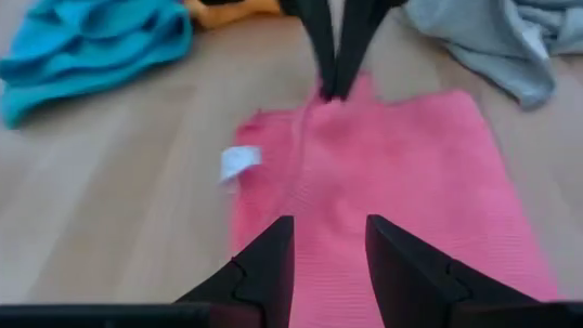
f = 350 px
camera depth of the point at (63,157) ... 24 cm.
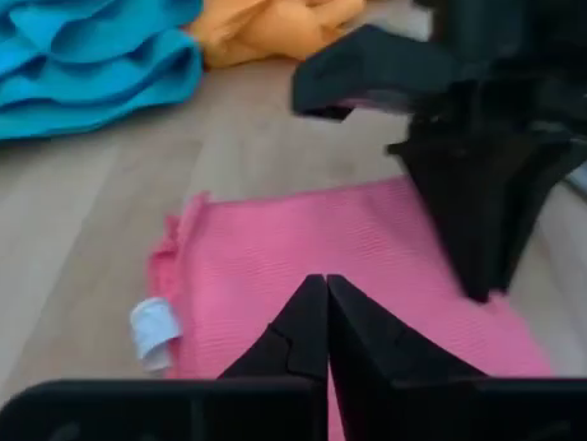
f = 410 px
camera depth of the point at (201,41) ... 29 cm.
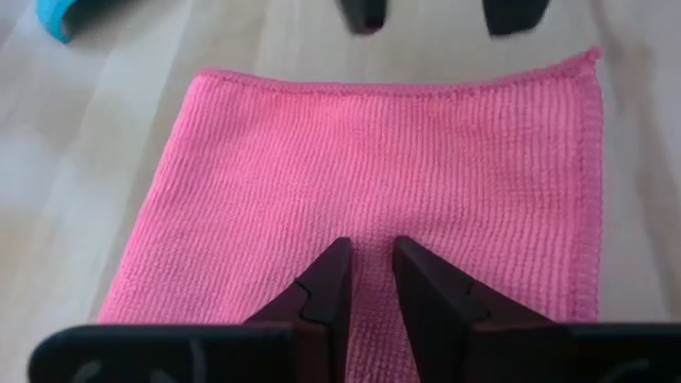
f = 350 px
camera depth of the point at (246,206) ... 13 cm.
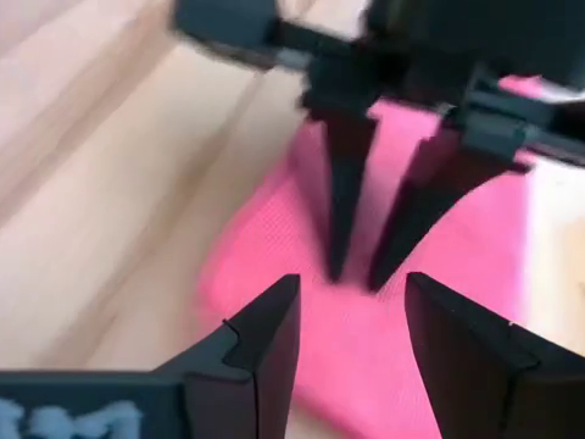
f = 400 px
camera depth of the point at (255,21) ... 14 cm.
